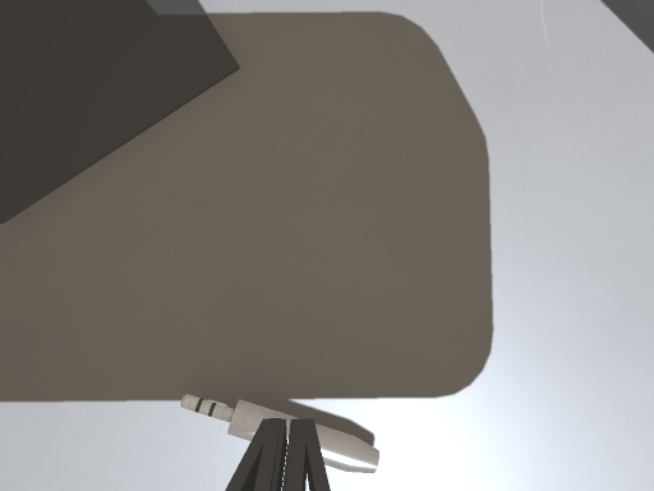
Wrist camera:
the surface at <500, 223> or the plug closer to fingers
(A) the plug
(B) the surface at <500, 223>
(A)
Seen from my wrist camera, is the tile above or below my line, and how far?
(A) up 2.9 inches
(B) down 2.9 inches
(A)
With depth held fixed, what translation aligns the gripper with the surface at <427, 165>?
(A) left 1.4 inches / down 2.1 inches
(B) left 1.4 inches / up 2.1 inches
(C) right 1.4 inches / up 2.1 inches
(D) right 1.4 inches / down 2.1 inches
(C)
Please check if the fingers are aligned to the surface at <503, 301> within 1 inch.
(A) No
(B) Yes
(A)
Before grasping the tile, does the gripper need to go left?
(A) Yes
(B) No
(A)
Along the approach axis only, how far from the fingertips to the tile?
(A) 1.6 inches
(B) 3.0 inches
(A)
